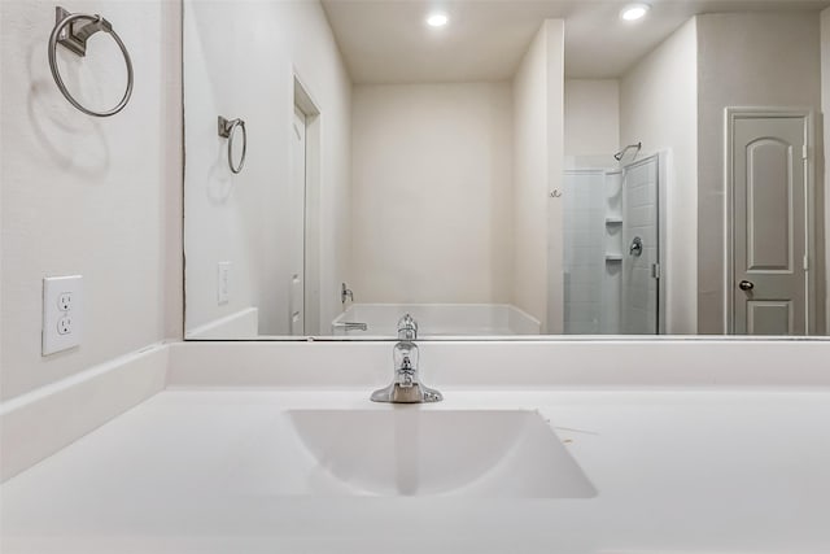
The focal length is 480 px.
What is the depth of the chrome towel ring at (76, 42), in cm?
67.5
